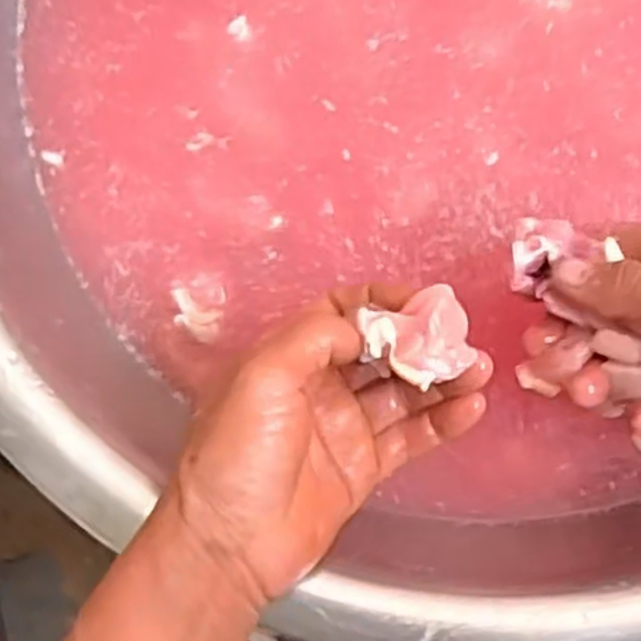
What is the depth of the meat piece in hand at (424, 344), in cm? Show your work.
Opposite edges: (360, 359), (468, 326)
True span ≈ 4.3 cm
Span in pixels = √((468 - 360)² + (359 - 326)²) = 113 px
Focal length ≈ 870 px
Depth = focal length × true span / span in pixels = 870 × 4.3 / 113 = 33.1 cm
